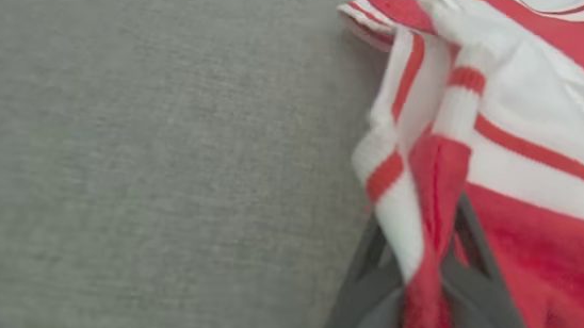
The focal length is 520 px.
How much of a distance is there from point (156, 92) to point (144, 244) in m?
0.057

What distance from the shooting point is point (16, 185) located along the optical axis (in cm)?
15.3

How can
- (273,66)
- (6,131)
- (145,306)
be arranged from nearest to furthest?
(145,306) → (6,131) → (273,66)

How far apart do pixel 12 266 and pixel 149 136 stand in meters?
0.049

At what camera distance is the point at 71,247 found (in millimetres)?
143

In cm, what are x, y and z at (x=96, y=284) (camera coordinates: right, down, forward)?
(-4.4, 2.8, 13.7)

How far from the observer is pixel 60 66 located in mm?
185

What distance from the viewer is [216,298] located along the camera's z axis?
137 mm

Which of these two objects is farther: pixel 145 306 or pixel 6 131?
pixel 6 131

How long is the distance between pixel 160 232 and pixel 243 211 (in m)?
0.021

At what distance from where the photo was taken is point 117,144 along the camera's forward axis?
0.545 feet

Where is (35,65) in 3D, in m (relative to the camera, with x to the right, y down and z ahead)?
(-0.076, -0.030, 0.183)

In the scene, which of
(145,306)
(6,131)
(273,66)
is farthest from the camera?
(273,66)

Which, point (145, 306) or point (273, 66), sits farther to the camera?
point (273, 66)

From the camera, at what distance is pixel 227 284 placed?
14.0 centimetres

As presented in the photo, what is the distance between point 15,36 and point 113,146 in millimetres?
58

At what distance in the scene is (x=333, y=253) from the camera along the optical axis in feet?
0.485

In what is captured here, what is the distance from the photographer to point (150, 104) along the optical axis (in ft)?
0.584

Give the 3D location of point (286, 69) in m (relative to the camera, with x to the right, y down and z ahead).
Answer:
(-0.001, -0.035, 0.199)

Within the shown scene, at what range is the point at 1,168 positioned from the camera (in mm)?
156

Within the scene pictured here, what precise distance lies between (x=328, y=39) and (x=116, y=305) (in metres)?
0.129

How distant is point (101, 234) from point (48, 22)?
90 millimetres
